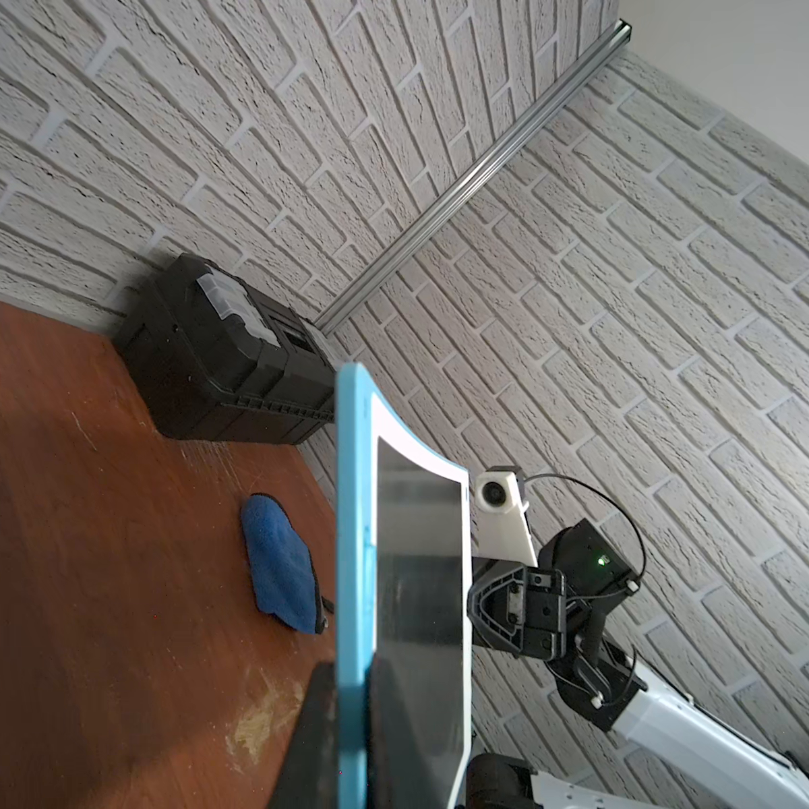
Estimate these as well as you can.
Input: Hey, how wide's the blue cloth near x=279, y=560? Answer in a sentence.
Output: The blue cloth near x=279, y=560 measures 8.7 centimeters across.
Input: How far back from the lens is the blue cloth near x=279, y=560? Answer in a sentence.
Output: The depth of the blue cloth near x=279, y=560 is 56.7 centimeters.
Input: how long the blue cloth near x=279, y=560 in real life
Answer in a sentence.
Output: From one end to the other, the blue cloth near x=279, y=560 is roughly 18.1 centimeters.
